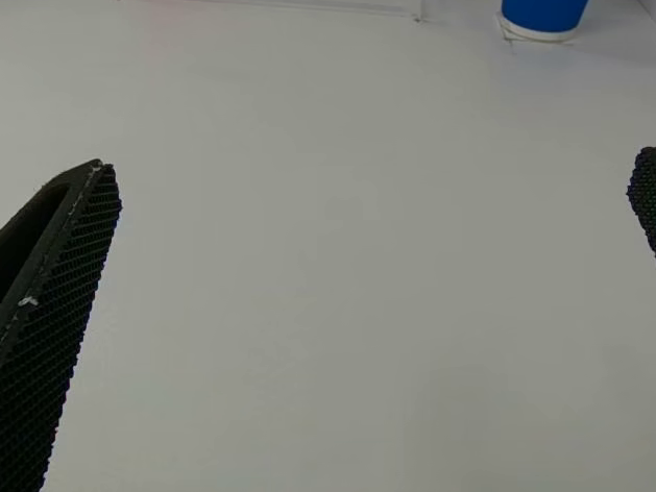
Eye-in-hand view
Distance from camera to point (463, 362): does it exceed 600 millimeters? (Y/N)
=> N
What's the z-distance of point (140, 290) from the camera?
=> Depth: 289 millimeters.
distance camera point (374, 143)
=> I'd estimate 384 millimeters.
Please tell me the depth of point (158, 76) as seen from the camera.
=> Approximately 422 millimeters.
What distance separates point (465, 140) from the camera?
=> Estimated at 392 millimeters.
